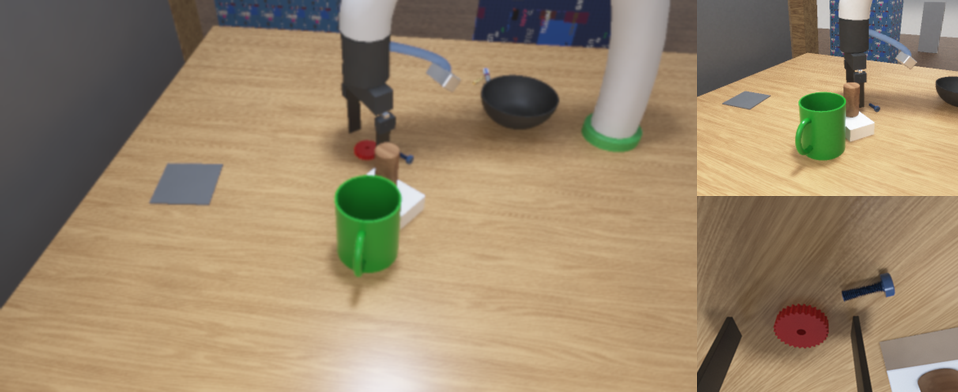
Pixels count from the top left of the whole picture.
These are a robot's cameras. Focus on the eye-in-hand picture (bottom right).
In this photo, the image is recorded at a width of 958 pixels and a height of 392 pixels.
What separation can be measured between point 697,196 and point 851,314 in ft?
0.388

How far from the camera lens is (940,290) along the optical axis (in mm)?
129

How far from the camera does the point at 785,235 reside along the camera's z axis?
0.105 m

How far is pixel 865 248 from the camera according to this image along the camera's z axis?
11.0 cm

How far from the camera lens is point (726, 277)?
0.123 m

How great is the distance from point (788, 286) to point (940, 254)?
0.323ft

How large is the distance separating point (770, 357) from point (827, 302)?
0.092m

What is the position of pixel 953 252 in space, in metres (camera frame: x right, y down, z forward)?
(0.076, -0.025, 0.110)

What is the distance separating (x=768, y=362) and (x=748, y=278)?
103 mm

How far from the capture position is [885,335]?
161 millimetres

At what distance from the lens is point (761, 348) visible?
6.84 inches

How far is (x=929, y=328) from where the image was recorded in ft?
0.504

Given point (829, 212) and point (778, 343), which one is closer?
point (829, 212)

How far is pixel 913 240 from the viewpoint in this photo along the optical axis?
0.106 m

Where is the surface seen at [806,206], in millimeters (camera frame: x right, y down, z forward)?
(-11, -45, 95)

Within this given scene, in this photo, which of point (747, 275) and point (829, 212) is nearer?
point (829, 212)

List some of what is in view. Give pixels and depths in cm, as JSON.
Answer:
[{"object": "box", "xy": [922, 357], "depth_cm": 14.2}, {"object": "gear", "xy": [801, 321], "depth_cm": 13.6}, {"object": "bolt", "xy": [881, 286], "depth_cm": 11.5}]

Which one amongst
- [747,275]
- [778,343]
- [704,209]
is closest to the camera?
[704,209]
